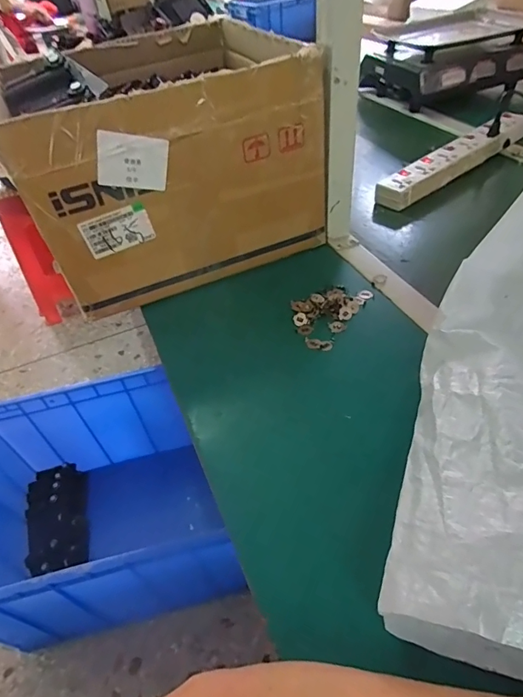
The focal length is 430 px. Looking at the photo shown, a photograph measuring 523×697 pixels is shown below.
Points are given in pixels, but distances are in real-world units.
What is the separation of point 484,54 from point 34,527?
158.6 cm

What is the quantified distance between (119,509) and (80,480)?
5.90 inches

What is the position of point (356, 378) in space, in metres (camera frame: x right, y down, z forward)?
(0.105, 0.035, 0.473)

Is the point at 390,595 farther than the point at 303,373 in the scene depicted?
No

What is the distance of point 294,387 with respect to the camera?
47.7 centimetres

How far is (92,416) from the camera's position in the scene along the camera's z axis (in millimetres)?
1178

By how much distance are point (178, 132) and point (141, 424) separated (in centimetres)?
92.2

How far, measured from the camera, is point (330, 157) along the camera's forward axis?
605 millimetres

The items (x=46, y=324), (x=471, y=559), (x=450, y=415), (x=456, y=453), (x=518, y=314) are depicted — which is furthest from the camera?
(x=46, y=324)

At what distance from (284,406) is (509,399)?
0.213 meters

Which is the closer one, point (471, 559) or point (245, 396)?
point (471, 559)

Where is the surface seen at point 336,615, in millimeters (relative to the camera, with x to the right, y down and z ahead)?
(56, 199, 301)

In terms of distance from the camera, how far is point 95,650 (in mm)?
969

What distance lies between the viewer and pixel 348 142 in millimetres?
603

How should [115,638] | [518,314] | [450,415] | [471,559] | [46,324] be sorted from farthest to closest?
[46,324]
[115,638]
[518,314]
[450,415]
[471,559]

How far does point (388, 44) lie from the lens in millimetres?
1151

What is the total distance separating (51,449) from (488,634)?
4.088ft

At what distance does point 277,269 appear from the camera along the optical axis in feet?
2.116

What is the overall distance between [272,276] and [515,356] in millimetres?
347

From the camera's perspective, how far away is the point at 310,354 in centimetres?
51.3

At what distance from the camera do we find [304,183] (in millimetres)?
605

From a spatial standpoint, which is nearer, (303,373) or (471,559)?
(471,559)

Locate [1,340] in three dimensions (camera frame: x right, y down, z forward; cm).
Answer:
(-117.6, -3.0, 196.3)
